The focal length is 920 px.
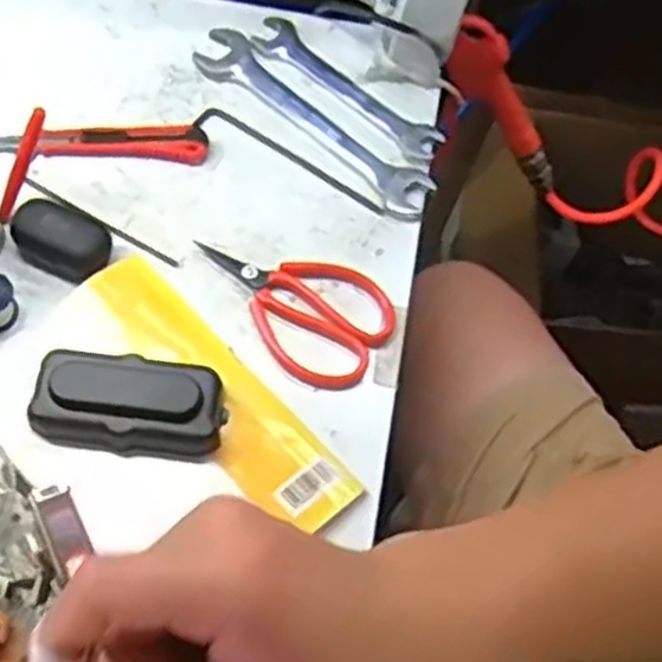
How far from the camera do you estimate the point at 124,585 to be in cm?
25.2

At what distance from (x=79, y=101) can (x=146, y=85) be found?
0.048 m

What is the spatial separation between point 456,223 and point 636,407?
37.0 cm

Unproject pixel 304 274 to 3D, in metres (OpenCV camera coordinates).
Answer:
(-0.018, -0.034, 0.581)

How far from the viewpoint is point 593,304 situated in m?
1.263

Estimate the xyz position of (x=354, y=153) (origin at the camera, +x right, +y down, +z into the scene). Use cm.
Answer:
(1.2, -11.6, 63.4)

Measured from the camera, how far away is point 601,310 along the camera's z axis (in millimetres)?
1264

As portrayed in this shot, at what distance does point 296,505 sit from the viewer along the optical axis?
0.505m

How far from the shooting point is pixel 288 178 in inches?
24.42

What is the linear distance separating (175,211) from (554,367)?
0.303 m

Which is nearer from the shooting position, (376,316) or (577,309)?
(376,316)

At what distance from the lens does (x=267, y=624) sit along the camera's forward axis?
26.0cm

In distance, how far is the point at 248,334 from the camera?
1.830 feet

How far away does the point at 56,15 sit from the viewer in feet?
2.159

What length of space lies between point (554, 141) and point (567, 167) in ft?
0.133

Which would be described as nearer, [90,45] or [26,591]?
[26,591]

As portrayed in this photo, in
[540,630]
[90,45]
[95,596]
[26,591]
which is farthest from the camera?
[90,45]

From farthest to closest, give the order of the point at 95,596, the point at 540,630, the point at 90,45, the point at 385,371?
the point at 90,45 > the point at 385,371 > the point at 540,630 > the point at 95,596

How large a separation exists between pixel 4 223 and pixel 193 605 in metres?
0.378

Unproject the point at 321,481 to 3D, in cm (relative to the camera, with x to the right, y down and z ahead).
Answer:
(-0.7, 8.5, 51.8)

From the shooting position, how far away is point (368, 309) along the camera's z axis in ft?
1.889

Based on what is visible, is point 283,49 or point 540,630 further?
point 283,49
